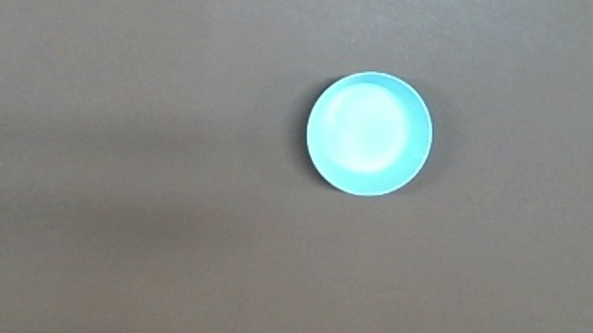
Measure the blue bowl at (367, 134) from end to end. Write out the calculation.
True size ≈ 12.0 cm
Opposite edges: (307, 134), (431, 134)
Size in pixels = 431 − 307 = 124 px
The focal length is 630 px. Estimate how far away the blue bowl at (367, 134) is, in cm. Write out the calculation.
Depth = focal length × true size ÷ size in pixels = 630 × 12.0 ÷ 124 = 61.0 cm
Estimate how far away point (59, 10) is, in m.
0.633
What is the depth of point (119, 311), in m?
0.671
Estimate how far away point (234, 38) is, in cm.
63.2
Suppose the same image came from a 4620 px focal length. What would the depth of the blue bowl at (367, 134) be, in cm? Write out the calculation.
Depth = focal length × true size ÷ size in pixels = 4620 × 12.0 ÷ 124 = 447.1 cm
